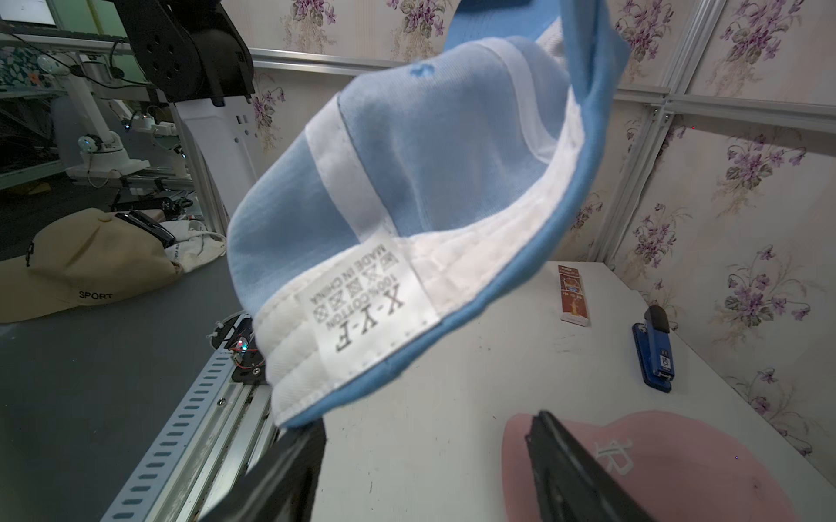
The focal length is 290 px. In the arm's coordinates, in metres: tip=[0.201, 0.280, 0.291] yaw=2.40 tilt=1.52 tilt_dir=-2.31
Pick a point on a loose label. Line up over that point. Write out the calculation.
Loose label: at (366, 299)
Spot straight below the gripper: (422, 426)
Gap right in the image ≈ -0.020 m
Gap up in the image ≈ 0.011 m
Image right, in the arm's axes = (cos(yaw), sin(yaw)) = (cos(2.40), sin(2.40)) = (-0.737, 0.675)
Image up, in the arm's axes = (-sin(yaw), cos(yaw)) = (-0.675, -0.737)
Move = gap right × image right + gap up × image up = -0.020 × (-0.737, 0.675) + 0.011 × (-0.675, -0.737) = (0.007, -0.022) m
Target = tip + move = (0.201, 0.280) + (0.007, -0.022) = (0.208, 0.258) m
Distance to move = √(0.007² + (-0.022)²) = 0.023 m
Lined up already (within 0.02 m)? 0.023 ≥ 0.02, so no
